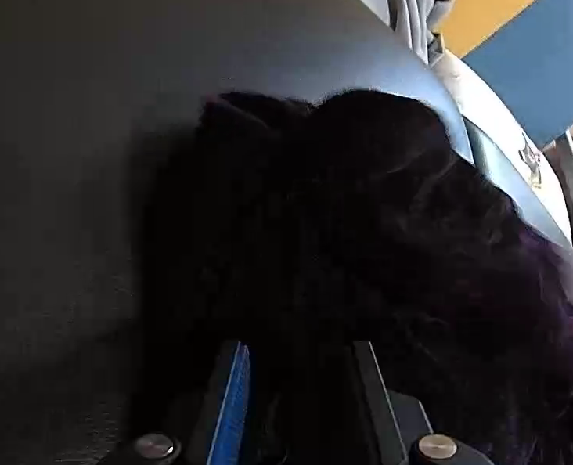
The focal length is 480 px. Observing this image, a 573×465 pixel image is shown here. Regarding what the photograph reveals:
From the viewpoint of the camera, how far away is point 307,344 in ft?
0.455

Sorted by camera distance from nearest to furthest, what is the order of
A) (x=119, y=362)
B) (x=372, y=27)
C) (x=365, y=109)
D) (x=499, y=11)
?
(x=119, y=362) → (x=365, y=109) → (x=372, y=27) → (x=499, y=11)

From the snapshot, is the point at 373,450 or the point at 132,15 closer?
the point at 373,450

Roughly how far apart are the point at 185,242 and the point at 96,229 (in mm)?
28

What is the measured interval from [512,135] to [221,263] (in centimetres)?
81.8

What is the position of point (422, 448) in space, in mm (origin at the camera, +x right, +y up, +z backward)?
(23, -37, -76)

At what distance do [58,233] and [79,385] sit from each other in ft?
0.141

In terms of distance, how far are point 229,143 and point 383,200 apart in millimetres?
55

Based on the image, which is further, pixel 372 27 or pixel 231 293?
pixel 372 27

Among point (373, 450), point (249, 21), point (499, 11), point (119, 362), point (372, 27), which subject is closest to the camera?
point (373, 450)

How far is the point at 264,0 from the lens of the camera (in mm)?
258

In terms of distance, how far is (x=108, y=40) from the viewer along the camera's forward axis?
0.547 feet

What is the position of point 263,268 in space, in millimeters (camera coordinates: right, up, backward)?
(-7, -11, -144)

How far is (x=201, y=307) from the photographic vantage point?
0.138m

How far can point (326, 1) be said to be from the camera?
0.315 meters

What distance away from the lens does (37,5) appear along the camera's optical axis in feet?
0.486

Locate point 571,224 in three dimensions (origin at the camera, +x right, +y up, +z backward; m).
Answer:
(0.639, 0.016, -0.959)

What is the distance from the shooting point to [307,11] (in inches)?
11.32

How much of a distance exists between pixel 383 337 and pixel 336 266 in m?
0.027

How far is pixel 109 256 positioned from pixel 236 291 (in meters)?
0.039

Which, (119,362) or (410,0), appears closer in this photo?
(119,362)

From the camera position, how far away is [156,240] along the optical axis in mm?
149

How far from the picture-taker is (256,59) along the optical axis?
0.227m
